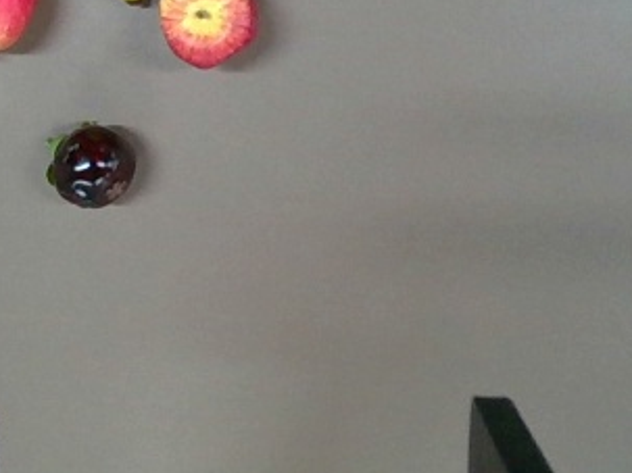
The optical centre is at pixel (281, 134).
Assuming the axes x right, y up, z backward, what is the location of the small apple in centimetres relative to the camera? (-5.0, 8.0, -54.4)
